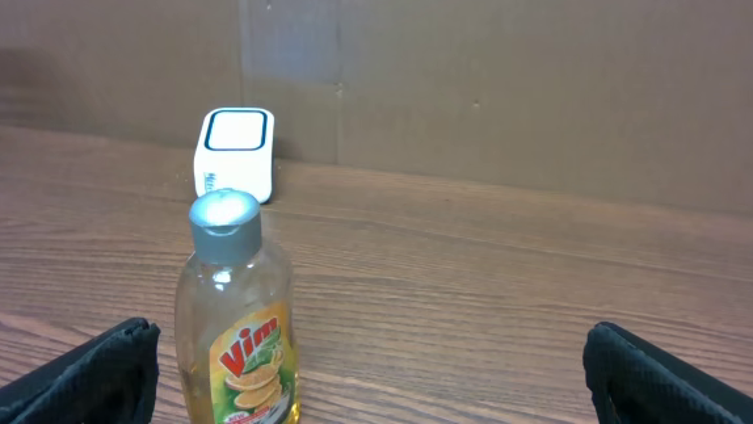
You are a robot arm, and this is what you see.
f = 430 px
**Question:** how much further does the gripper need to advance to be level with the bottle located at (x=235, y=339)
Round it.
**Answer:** It's 8 centimetres.

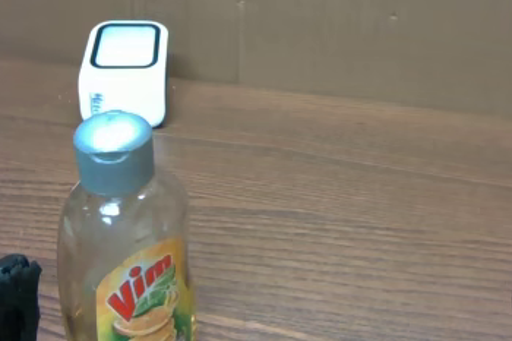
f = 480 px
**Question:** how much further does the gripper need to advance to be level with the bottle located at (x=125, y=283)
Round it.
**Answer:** It's 8 centimetres.

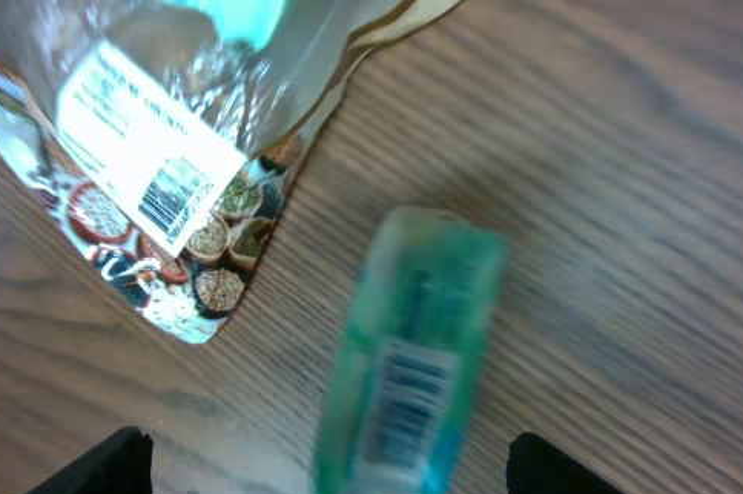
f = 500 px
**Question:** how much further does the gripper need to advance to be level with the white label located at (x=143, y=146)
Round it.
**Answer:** It's 6 centimetres.

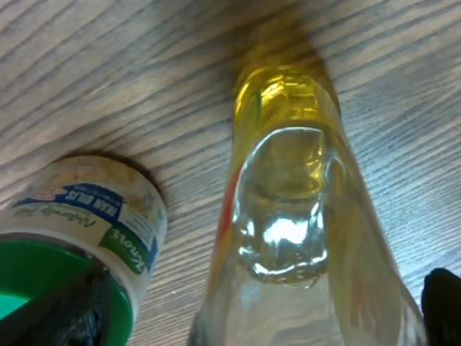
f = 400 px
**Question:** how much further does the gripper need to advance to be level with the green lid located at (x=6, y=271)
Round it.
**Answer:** It's 2 centimetres.

